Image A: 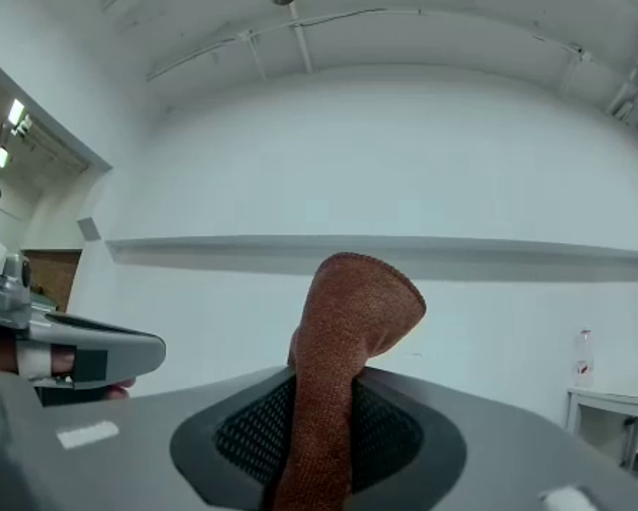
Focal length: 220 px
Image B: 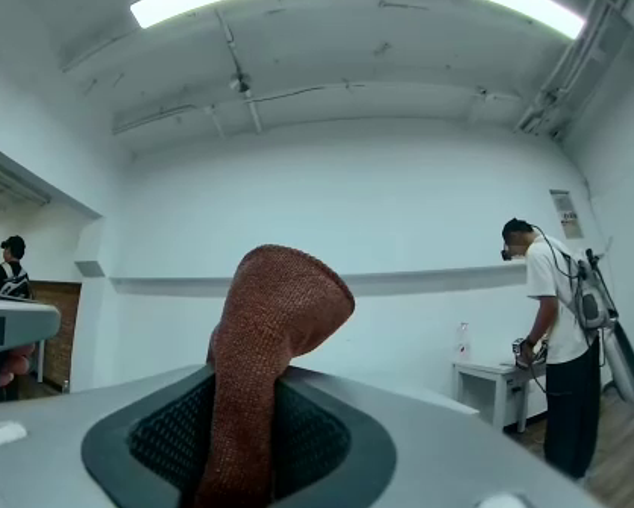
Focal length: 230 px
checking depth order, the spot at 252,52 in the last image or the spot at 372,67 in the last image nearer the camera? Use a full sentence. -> Looking at the spot at 252,52 in the last image and the spot at 372,67 in the last image, the camera sits closer to the spot at 252,52 in the last image.
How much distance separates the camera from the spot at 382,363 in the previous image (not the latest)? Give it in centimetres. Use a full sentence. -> The scene depth at the spot at 382,363 in the previous image (not the latest) is 82.5cm.
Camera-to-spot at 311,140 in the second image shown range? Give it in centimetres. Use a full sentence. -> The z-distance from the camera to the spot at 311,140 in the second image shown is 206.9cm.
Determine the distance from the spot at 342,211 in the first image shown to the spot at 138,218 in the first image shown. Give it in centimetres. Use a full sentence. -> The vector from the spot at 342,211 in the first image shown to the spot at 138,218 in the first image shown has a length of 144.5cm.
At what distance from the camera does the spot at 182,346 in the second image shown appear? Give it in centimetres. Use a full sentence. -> Relative to the camera, the spot at 182,346 in the second image shown sits at a depth of 158.0cm.
